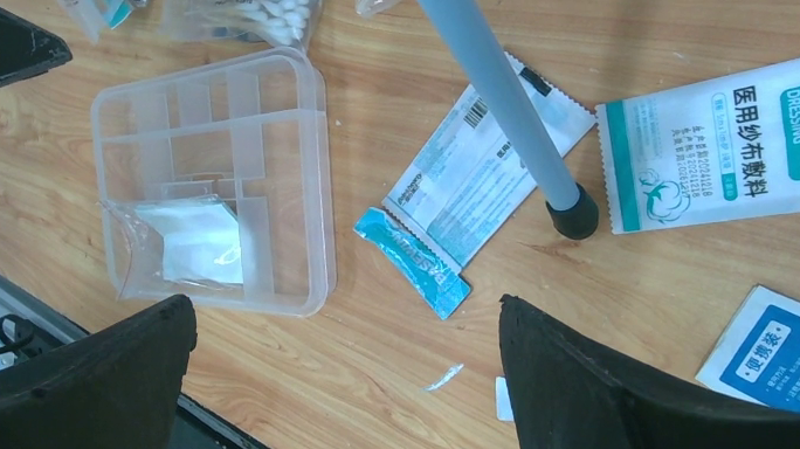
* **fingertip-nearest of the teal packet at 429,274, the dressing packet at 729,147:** the teal packet
